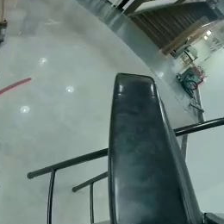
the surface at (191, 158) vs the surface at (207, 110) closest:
surface at (191, 158)
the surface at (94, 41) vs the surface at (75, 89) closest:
surface at (75, 89)
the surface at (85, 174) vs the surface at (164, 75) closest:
surface at (85, 174)
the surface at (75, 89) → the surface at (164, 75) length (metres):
1.3
